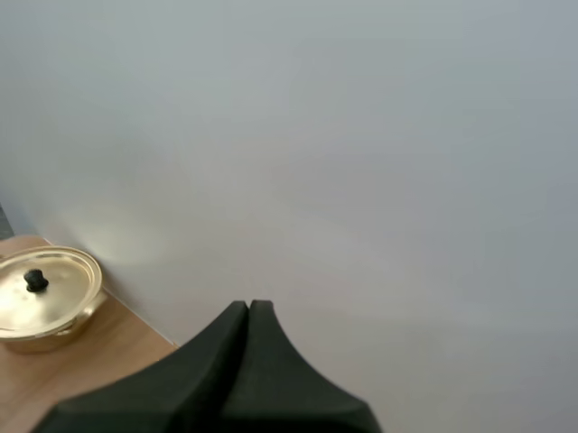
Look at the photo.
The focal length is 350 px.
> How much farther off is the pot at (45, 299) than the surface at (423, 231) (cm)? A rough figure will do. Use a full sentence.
Behind the surface at (423, 231), at a greater camera distance, sits the pot at (45, 299), by 27 centimeters.
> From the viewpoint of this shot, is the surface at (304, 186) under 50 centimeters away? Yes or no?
Yes
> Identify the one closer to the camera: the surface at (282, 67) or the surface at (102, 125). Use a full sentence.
Out of the surface at (282, 67) and the surface at (102, 125), closest to the camera is the surface at (282, 67).
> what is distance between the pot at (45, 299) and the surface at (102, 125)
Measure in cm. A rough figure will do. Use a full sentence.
The surface at (102, 125) lies at a distance from the pot at (45, 299) of about 29 centimeters.
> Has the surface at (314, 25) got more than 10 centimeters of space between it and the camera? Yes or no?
Yes
